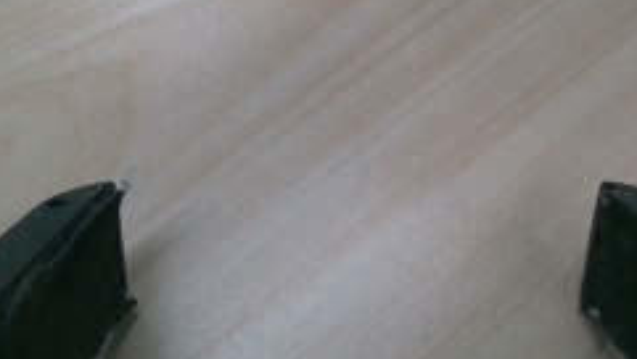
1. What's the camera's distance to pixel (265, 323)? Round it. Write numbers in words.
ten centimetres
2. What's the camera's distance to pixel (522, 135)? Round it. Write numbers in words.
thirteen centimetres
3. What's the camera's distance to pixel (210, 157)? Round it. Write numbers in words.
twelve centimetres
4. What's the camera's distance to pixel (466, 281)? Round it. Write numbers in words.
eleven centimetres
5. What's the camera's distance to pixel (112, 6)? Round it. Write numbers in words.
fourteen centimetres
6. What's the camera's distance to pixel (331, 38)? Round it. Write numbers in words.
fourteen centimetres
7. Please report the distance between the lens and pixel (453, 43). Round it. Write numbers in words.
fourteen centimetres
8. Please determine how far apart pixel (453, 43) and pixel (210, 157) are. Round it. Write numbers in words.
six centimetres
